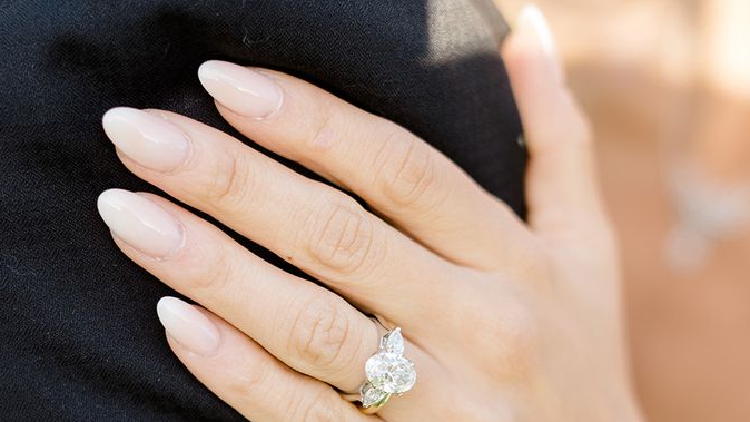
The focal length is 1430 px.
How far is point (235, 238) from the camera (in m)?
0.290
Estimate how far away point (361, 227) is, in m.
0.289
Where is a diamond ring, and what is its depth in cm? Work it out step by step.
Pixel: (385, 374)
Edge pixels: (364, 412), (402, 333)
Apparent size = sqrt((402 - 364)**2 + (412 - 333)**2) = 88 px
Physical size ~ 1.8 cm
Distance = focal length * physical size / apparent size = 1430 * 1.8 / 88 = 29.2 cm
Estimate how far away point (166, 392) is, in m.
0.285
